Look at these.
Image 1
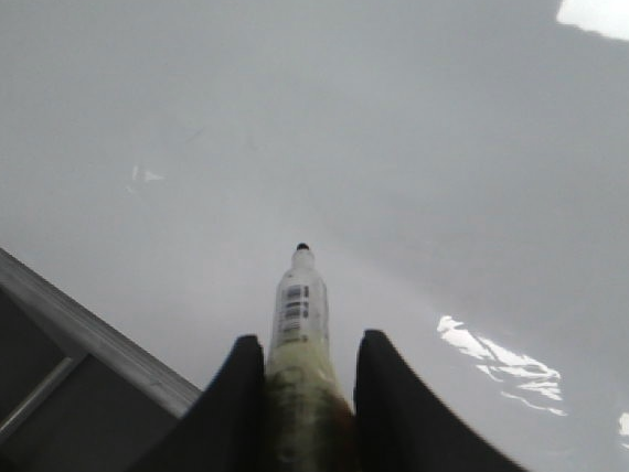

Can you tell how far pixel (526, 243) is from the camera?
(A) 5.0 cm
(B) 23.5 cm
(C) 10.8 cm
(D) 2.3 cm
B
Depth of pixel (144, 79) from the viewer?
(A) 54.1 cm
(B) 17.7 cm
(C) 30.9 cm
C
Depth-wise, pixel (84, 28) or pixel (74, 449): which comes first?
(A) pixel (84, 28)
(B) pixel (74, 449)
A
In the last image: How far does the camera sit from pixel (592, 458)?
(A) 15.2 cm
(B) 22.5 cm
B
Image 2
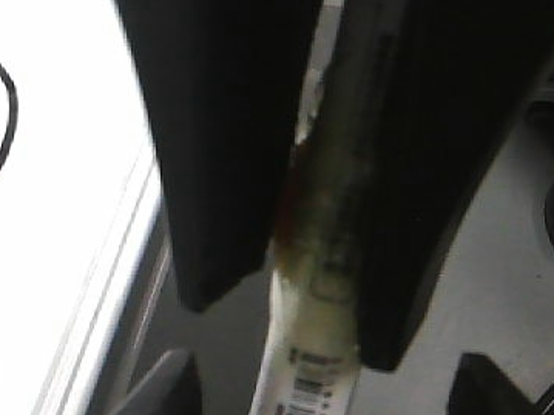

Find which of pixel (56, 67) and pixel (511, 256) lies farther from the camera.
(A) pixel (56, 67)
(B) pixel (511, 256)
B
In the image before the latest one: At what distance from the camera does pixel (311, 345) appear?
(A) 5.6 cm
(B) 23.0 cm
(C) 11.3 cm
C
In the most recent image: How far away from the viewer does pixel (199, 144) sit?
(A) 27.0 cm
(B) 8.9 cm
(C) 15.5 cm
B
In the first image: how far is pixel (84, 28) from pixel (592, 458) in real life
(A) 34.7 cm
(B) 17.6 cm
A
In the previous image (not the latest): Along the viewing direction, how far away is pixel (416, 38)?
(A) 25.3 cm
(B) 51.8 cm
A
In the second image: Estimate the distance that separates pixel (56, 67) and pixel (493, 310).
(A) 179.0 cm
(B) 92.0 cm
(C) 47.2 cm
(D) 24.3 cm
B
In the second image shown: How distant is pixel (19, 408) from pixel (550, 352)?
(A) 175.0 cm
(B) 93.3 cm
B
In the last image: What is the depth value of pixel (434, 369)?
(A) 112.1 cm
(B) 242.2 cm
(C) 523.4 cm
A
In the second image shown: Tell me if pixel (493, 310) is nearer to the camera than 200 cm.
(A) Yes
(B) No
A
